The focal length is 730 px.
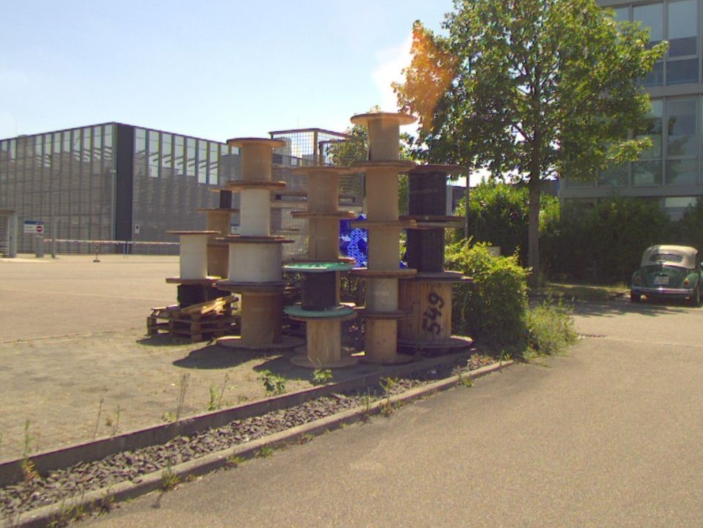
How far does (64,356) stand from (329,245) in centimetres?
334

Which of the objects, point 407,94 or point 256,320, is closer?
point 256,320

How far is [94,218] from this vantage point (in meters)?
51.2

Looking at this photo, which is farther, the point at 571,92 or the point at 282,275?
the point at 571,92

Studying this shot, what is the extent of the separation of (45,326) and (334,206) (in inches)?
180

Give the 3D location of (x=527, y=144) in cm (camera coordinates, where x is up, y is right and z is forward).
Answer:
(331, 503, 2110)

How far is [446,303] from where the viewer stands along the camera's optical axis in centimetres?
923

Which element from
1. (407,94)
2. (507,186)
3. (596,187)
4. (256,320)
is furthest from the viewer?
(596,187)

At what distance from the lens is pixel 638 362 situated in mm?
9347

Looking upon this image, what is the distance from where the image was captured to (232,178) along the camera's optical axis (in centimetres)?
921

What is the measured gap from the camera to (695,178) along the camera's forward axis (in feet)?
89.6

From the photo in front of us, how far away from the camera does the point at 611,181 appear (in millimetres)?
28578

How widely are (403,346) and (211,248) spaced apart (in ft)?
13.5

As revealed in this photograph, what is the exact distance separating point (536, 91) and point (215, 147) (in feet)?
134

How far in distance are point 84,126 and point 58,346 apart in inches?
1854

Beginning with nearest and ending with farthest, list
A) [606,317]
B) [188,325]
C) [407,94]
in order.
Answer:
[188,325] → [606,317] → [407,94]

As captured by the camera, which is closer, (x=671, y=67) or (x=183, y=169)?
(x=671, y=67)

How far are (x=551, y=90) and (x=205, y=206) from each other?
1211 cm

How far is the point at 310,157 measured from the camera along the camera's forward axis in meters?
9.93

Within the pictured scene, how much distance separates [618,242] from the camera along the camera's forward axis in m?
24.9

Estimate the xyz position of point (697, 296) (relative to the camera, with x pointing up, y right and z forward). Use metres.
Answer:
(-0.78, 8.55, 18.44)

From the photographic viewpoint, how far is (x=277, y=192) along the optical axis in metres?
10.3

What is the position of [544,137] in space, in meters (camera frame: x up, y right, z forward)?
(3.62, 5.70, 21.74)
